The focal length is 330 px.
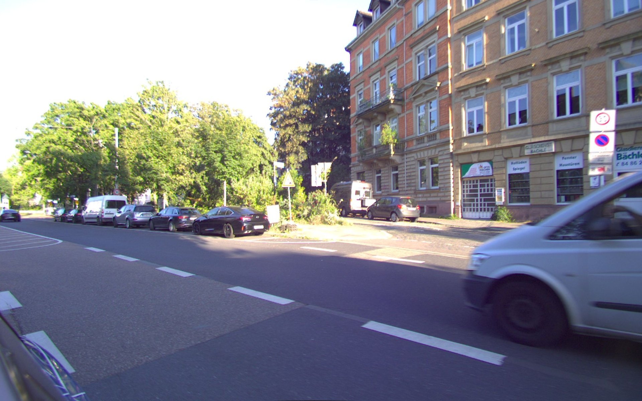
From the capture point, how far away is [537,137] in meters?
17.1

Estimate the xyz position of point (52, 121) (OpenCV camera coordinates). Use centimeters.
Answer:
(-2955, -850, 3739)

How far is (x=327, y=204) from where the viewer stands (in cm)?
2026

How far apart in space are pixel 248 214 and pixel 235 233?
1.19 meters

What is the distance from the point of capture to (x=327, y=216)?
748 inches

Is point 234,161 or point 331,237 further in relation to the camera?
point 234,161

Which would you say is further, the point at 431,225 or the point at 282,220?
the point at 282,220

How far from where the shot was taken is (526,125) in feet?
57.8

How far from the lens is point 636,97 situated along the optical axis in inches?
562

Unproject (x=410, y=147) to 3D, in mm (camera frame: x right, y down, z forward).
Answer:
(6881, -3686, 24342)

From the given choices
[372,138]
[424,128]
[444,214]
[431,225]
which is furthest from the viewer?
[372,138]

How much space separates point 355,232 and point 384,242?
2840 mm

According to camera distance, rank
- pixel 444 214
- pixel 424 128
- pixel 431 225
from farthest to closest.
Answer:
pixel 424 128 > pixel 444 214 > pixel 431 225

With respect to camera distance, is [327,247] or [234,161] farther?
[234,161]

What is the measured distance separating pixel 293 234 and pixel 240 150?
305 inches

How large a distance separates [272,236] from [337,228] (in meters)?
3.55

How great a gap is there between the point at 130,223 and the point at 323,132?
68.5 ft

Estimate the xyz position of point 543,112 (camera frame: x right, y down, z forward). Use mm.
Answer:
(11588, -4326, 16979)

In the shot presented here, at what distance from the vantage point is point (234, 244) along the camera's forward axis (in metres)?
11.1

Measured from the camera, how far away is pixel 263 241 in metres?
12.0

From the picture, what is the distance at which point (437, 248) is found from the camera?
991 cm

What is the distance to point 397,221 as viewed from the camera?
1848cm

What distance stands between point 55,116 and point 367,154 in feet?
118
